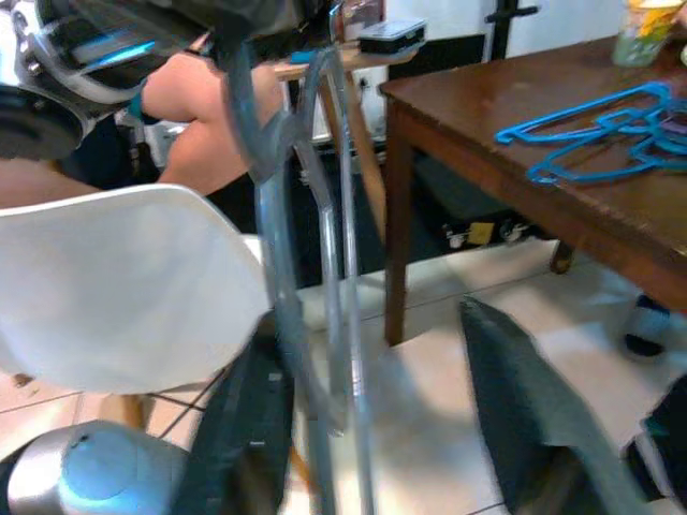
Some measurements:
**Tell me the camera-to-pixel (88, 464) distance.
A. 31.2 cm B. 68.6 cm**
A.

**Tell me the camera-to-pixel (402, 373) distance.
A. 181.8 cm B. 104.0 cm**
B.

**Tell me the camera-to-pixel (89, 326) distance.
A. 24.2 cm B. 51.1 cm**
B.

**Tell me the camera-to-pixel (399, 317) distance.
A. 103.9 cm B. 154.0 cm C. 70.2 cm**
A.

